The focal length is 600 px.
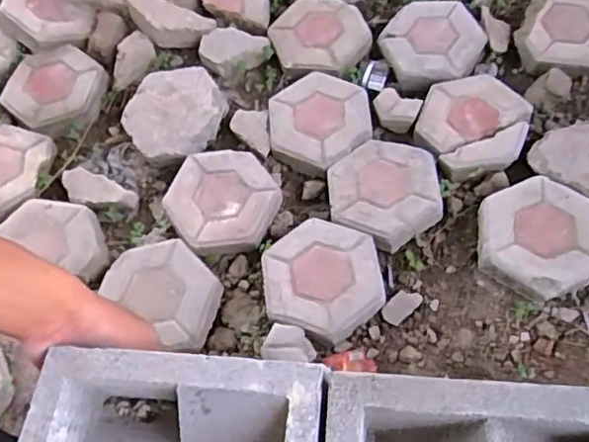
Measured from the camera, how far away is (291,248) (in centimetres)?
105.9

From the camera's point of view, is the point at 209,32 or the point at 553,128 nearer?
the point at 553,128

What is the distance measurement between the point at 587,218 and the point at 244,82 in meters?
0.735

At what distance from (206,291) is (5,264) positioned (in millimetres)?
657

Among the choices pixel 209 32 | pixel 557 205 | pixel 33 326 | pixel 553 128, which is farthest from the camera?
pixel 209 32

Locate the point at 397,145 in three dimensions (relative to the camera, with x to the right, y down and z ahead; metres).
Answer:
(0.199, -0.145, 1.148)

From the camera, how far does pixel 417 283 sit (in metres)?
1.057

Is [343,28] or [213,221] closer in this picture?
[213,221]

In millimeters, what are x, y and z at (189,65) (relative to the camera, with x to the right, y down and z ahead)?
(-224, -330, 1274)

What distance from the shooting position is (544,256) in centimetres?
99.8

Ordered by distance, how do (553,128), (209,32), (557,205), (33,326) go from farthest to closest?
(209,32) → (553,128) → (557,205) → (33,326)

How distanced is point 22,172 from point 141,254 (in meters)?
0.333

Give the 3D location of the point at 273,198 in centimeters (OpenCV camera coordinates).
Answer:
(-4.0, -4.3, 113.4)

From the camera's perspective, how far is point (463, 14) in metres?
1.280

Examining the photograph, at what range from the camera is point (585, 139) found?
109.2cm

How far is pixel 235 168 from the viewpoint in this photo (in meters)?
1.155

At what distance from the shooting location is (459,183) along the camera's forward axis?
111.7 centimetres

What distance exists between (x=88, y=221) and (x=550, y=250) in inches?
32.98

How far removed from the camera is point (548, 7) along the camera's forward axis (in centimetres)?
125.8

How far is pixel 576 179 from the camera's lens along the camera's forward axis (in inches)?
41.26

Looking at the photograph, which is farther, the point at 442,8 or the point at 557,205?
the point at 442,8

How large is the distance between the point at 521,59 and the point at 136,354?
43.24 inches

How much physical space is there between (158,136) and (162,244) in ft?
0.809
